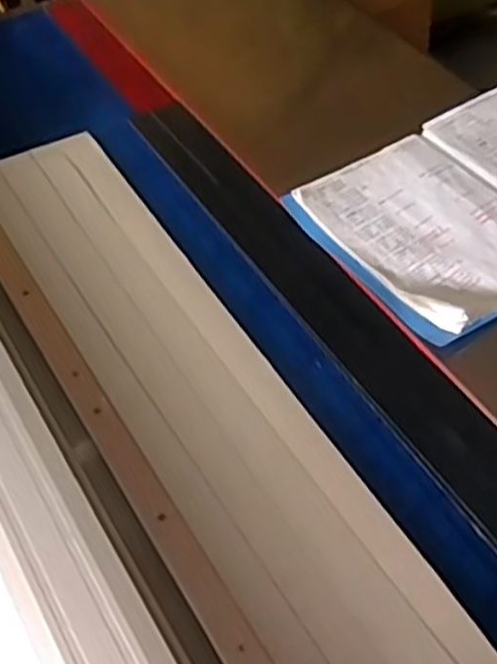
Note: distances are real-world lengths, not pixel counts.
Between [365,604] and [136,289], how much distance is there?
17.52 inches

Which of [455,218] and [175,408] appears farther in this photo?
[455,218]

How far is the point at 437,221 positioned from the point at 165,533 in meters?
0.508

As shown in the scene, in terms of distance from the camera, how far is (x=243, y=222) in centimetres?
96.9

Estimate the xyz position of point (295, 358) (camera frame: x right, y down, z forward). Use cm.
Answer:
(5.1, 2.8, 82.0)

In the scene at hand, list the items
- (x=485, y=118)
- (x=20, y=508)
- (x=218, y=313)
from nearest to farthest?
(x=20, y=508)
(x=218, y=313)
(x=485, y=118)

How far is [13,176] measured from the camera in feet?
3.464

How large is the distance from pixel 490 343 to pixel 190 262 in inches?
14.28

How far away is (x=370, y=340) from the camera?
2.727 ft

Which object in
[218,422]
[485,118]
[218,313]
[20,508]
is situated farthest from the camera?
[485,118]

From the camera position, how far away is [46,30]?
1311 millimetres

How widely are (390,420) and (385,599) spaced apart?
0.598ft

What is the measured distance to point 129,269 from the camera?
937mm

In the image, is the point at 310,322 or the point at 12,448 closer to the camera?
the point at 12,448

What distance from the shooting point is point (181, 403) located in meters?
0.804

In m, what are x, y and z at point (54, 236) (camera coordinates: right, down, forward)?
(-0.229, -0.116, 0.984)

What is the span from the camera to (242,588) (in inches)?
26.24

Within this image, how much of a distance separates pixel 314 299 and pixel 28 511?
38.9 centimetres

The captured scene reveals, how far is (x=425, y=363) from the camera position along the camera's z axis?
2.638 ft

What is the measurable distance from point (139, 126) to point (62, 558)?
69.4 cm

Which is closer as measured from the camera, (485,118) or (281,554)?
(281,554)

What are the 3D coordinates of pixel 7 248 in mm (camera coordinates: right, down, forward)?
(-248, -88, 863)

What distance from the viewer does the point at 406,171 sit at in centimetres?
98.4
